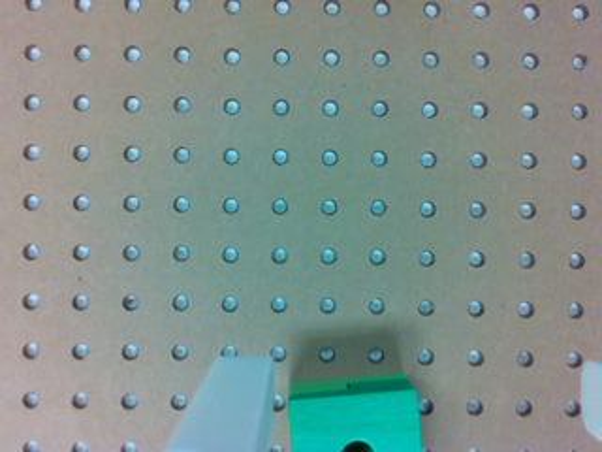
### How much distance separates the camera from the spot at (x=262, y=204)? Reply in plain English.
The spot at (x=262, y=204) sits about 307 millimeters away.

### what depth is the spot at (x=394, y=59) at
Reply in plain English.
It's 312 millimeters away.

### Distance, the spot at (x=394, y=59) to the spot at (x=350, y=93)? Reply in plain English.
Approximately 30 millimeters.

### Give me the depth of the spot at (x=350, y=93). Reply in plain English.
Close to 311 millimeters.

